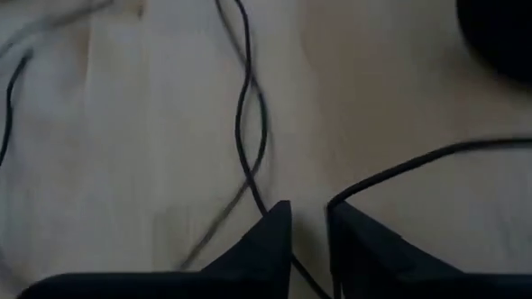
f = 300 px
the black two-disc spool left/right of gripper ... right
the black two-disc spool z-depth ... 109 millimeters
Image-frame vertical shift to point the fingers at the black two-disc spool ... up
